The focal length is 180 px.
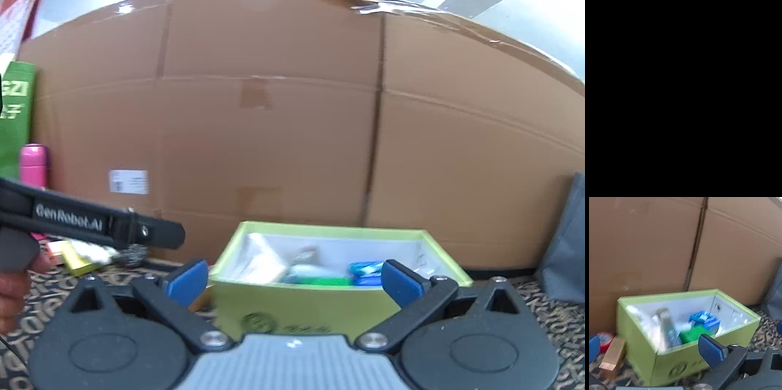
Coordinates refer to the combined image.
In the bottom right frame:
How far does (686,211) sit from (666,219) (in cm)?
5.2

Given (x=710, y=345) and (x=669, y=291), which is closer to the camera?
(x=710, y=345)

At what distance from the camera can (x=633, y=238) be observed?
12.37 inches

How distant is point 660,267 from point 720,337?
0.622ft

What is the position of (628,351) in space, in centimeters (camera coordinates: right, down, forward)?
(-10.1, 10.8, 31.1)

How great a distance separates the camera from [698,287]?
0.473m

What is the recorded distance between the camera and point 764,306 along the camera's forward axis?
2.290 ft

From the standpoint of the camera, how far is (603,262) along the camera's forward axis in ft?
0.972

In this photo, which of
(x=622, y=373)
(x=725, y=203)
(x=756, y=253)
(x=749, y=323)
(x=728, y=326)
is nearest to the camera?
(x=622, y=373)

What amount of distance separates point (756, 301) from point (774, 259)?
185 mm

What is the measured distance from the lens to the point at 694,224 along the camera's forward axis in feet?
1.283

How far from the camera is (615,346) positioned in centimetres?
29.1

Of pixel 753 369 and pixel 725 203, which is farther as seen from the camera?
pixel 725 203

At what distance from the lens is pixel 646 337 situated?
0.811 ft

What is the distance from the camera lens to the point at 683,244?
1.293 feet

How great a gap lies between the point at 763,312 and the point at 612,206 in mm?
661

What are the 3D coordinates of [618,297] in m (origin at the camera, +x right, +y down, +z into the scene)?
(-0.132, 0.008, 0.343)

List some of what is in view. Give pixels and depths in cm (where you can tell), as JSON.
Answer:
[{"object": "blue packet", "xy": [704, 319], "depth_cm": 40.0}, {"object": "green carton", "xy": [691, 334], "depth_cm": 33.9}, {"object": "red tape roll", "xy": [605, 341], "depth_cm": 31.3}, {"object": "clear tube case", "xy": [666, 332]}, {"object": "copper-coloured bar", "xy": [613, 357], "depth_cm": 26.4}, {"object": "lime-green box", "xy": [641, 346], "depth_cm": 26.4}]
